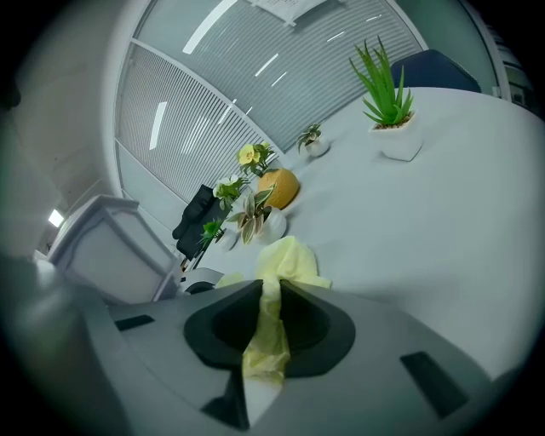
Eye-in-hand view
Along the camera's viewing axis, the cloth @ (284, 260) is 12 cm out.
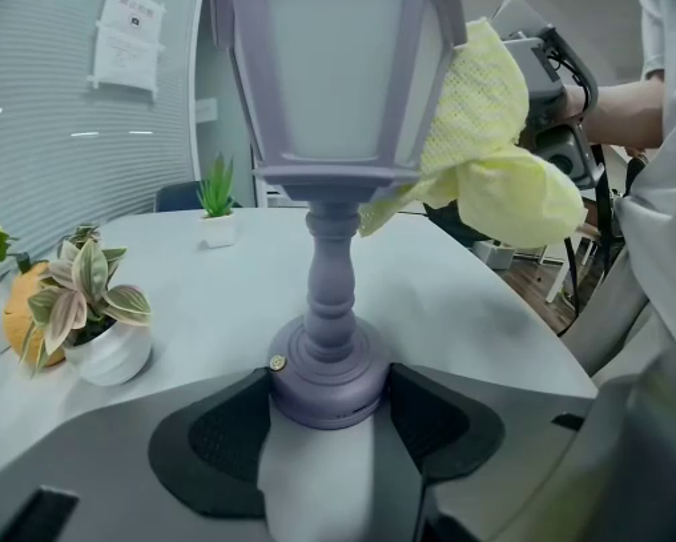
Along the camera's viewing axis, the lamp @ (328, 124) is 4 cm out.
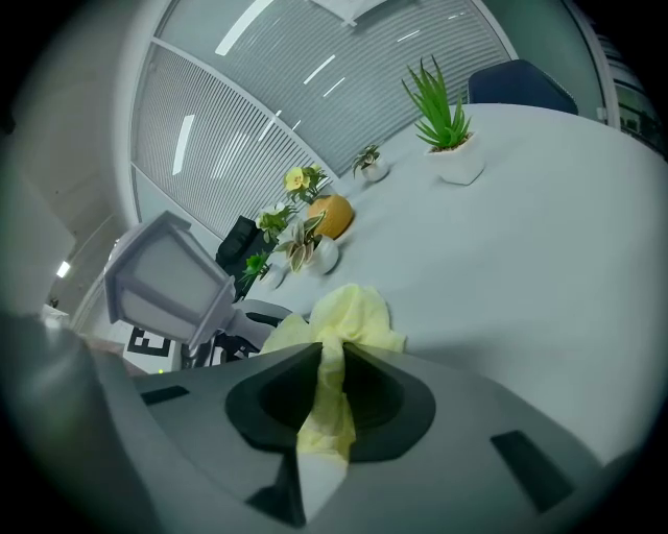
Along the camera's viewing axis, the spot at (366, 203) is 29 cm out.
